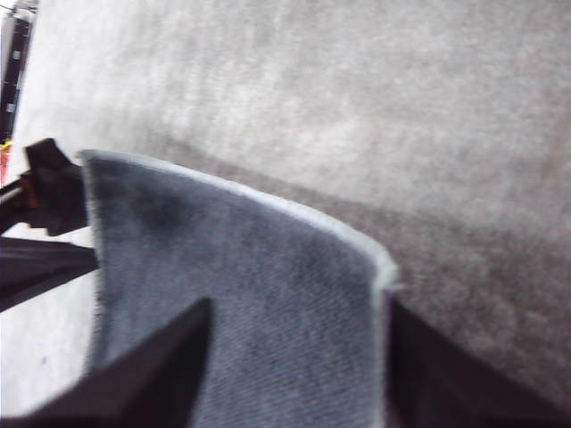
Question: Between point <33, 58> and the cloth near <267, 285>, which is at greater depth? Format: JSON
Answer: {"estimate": "point <33, 58>"}

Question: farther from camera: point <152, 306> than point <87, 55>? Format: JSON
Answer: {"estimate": false}

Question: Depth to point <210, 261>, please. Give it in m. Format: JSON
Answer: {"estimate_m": 0.184}

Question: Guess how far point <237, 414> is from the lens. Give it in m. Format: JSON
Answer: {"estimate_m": 0.155}

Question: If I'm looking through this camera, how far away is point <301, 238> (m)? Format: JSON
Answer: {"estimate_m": 0.141}

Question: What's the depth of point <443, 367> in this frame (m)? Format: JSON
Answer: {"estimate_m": 0.082}

